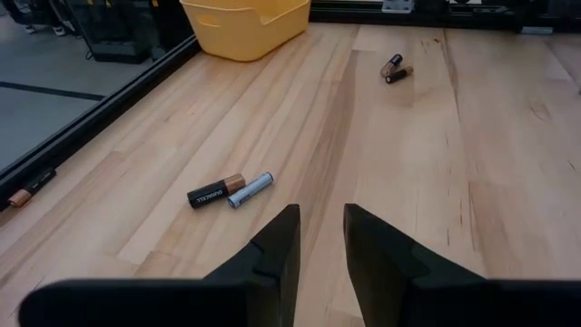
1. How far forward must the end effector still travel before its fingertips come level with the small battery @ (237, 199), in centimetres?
Approx. 12.1cm.
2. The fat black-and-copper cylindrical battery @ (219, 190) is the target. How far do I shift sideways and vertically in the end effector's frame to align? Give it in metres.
0.072m left, 0.048m down.
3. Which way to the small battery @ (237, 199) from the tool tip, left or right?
Left.
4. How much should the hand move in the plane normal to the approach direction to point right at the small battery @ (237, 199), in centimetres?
5.6cm left, 5.3cm down.
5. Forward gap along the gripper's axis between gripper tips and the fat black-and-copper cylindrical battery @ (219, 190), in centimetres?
Approx. 12.9cm.
